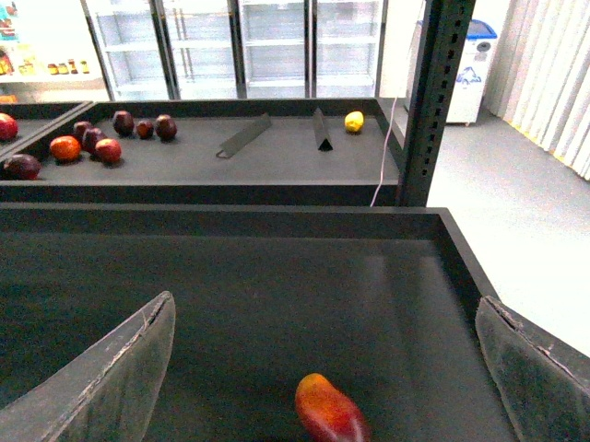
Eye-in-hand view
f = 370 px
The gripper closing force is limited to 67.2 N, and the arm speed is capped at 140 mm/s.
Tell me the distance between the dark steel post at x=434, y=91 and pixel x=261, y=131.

Around 820 mm.

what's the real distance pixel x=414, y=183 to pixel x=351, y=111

Around 815 mm.

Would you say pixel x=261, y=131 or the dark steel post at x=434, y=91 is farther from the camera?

Pixel x=261, y=131.

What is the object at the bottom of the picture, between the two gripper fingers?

It is a rounded, elongated reddish object with an orange end.

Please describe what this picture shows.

The picture shows a dark, shallow tray or conveyor-like surface holding a single reddish object between two gripper fingers, with another dark surface bearing several small red, dark and yellow items behind it and a bright room in the background.

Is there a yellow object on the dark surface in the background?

Yes, there is.

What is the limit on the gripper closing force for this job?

The gripper closing force is limited to 67.2 N.

